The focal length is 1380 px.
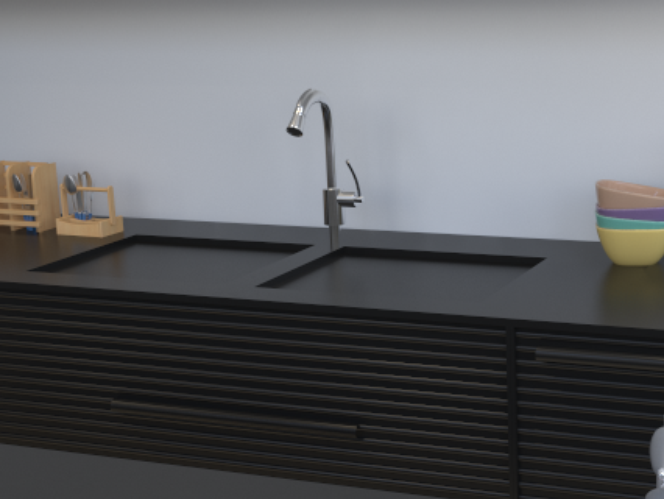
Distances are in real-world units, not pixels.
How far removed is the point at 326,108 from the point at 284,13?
41 cm

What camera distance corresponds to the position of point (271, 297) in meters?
3.18

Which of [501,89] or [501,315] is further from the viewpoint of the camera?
[501,89]

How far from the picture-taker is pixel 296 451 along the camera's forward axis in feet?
10.6

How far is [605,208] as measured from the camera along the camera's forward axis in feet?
10.8

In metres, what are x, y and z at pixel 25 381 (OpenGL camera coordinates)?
(-0.75, -0.33, -3.53)

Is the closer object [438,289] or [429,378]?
[429,378]

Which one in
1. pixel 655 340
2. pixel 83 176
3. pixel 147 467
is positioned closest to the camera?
pixel 147 467

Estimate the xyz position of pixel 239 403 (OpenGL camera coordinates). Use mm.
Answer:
(-213, -357, -3253)

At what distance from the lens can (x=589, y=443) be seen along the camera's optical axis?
288cm

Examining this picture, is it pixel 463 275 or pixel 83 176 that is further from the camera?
pixel 83 176

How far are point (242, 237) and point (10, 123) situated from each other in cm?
98

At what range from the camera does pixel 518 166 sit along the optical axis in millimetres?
3679

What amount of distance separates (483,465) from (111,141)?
1.79 meters

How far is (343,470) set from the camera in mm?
3171

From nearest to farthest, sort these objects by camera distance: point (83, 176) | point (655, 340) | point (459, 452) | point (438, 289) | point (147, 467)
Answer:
1. point (147, 467)
2. point (655, 340)
3. point (459, 452)
4. point (438, 289)
5. point (83, 176)

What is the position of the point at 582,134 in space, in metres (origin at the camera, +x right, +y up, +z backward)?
(0.65, 0.30, -3.58)

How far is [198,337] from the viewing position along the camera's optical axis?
3268mm

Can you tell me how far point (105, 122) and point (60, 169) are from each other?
232mm

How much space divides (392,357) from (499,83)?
3.16 ft

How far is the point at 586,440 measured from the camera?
2874mm

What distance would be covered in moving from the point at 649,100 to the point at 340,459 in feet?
3.96

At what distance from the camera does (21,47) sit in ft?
14.2
